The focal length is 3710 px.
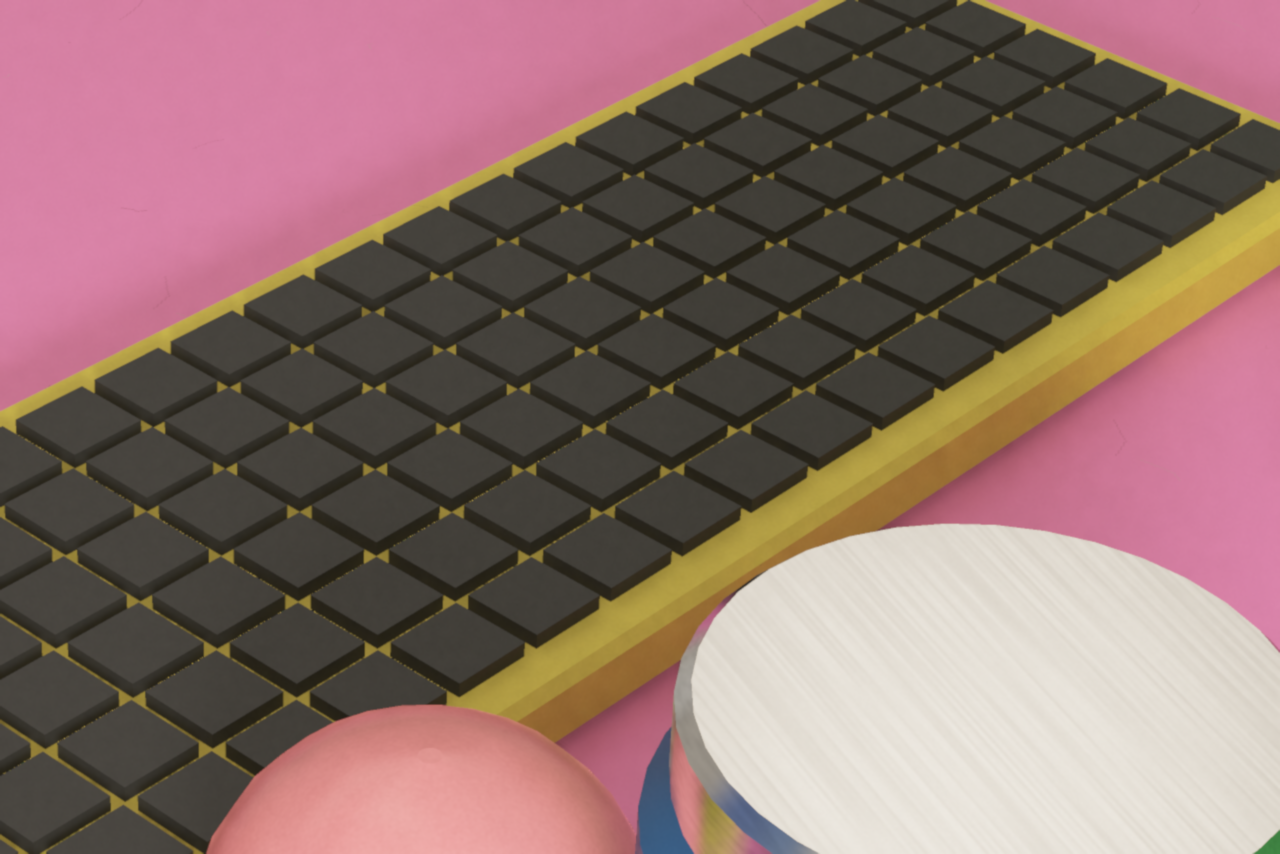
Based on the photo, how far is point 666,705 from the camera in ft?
2.10

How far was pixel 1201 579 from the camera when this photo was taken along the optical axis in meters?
0.68

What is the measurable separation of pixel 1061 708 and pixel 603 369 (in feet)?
0.86

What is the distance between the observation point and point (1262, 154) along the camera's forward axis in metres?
0.78

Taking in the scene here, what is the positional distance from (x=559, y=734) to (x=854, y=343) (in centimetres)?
12.3

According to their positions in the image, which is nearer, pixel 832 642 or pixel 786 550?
pixel 832 642

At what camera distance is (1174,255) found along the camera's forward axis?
0.75m

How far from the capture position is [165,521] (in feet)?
2.14

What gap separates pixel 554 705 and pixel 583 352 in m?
0.10

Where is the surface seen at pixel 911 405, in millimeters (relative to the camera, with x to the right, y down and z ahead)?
(51, -4, 694)

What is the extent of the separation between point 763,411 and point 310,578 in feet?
0.33

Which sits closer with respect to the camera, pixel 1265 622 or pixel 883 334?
pixel 1265 622

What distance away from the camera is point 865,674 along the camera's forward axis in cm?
45.0

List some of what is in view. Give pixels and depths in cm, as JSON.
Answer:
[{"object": "keyboard", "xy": [590, 399], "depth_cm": 68.8}]

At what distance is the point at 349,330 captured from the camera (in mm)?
704

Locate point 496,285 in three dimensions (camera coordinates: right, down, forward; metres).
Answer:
(-0.028, -0.027, 0.720)

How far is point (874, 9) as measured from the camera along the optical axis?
0.83 meters

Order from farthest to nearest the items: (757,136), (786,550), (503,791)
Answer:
(757,136) → (786,550) → (503,791)
